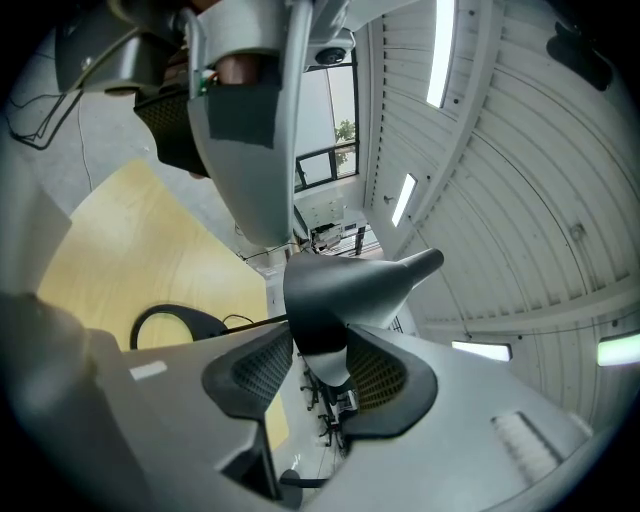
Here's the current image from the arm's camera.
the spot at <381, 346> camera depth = 6.6 cm
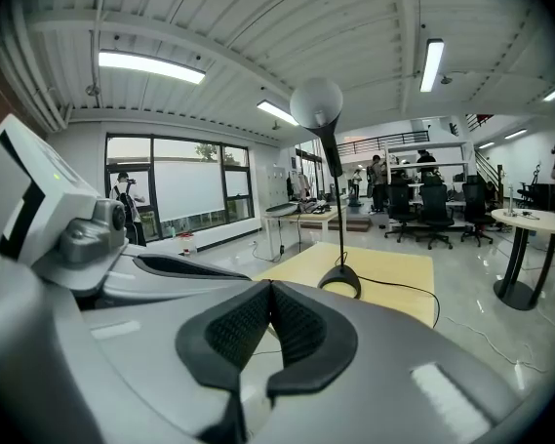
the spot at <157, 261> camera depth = 9.7 cm
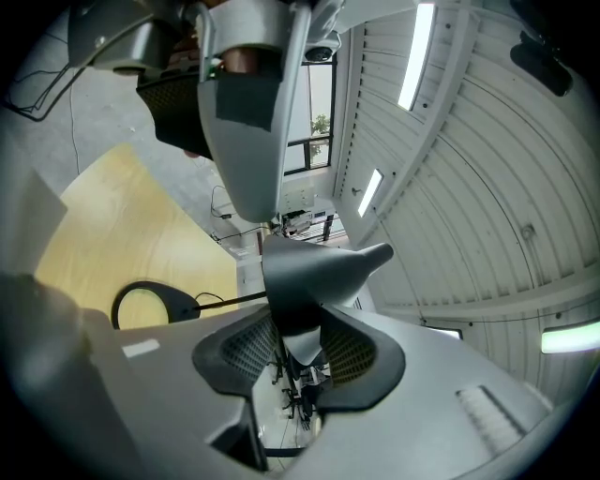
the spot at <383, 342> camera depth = 5.2 cm
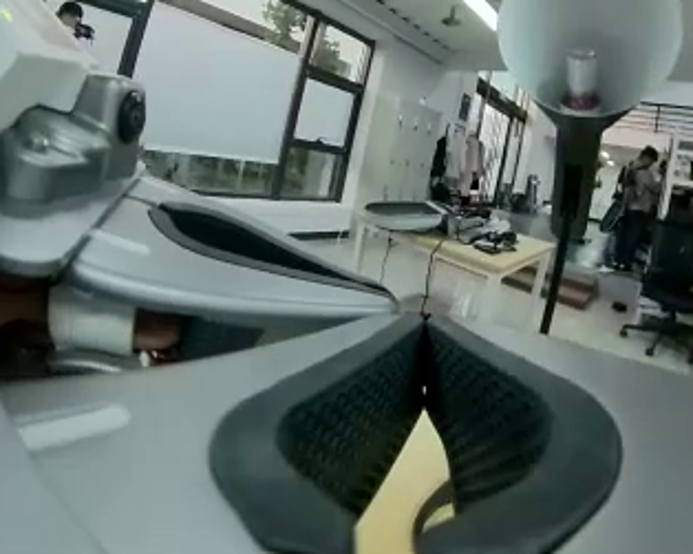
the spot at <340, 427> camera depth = 9.0 cm
